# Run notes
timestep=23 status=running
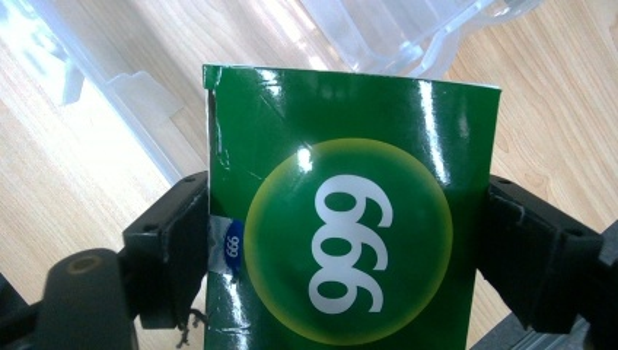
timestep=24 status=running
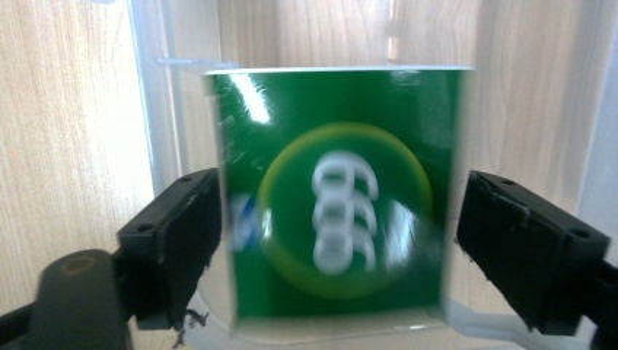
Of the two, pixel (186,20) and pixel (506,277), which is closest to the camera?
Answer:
pixel (506,277)
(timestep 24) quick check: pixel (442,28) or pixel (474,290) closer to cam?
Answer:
pixel (442,28)
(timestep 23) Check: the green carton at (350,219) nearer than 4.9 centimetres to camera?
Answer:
no
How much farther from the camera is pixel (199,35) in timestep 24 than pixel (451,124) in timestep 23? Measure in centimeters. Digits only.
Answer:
9
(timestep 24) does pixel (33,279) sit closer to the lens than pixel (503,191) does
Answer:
no
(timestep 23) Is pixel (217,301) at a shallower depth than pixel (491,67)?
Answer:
yes
